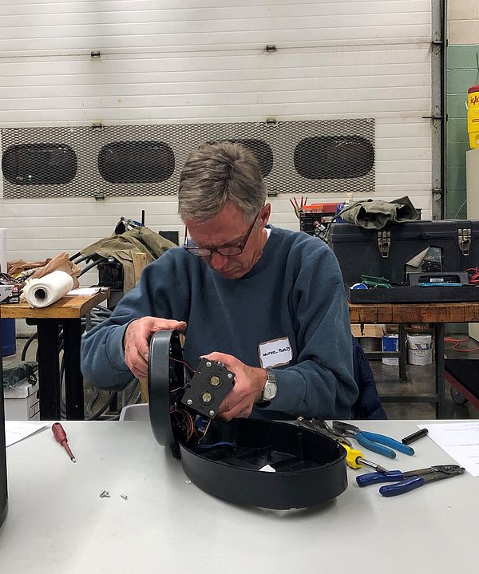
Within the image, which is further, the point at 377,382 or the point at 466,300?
the point at 377,382

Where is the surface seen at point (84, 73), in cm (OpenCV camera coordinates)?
(-128, -175, 468)

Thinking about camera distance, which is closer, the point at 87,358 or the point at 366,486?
the point at 366,486

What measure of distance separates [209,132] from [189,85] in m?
0.41

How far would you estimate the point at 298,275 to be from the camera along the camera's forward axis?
1363mm

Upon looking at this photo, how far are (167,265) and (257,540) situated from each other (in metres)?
0.81

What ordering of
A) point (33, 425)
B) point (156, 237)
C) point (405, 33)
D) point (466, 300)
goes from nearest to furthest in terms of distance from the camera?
1. point (33, 425)
2. point (466, 300)
3. point (156, 237)
4. point (405, 33)

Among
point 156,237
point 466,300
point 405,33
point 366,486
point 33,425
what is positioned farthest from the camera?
point 405,33

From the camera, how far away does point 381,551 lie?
73 cm

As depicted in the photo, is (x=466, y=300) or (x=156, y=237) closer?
(x=466, y=300)

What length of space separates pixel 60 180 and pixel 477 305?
3.53 metres

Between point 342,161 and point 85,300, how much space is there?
282 cm

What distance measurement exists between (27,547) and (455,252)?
2533 millimetres

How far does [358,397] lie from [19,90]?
14.4 ft

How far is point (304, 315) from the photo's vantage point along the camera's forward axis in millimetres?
1331

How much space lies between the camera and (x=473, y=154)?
4230 mm

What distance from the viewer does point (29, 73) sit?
15.4 ft

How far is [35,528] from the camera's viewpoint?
80 cm

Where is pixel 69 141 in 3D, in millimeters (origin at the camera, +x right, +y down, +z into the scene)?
(-1403, -1202, 4715)

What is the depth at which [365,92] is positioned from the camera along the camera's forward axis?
4.59 metres

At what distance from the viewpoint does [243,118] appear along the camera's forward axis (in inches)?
183

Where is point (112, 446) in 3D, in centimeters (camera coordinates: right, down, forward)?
(-24, 30, 107)

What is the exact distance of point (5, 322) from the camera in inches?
133
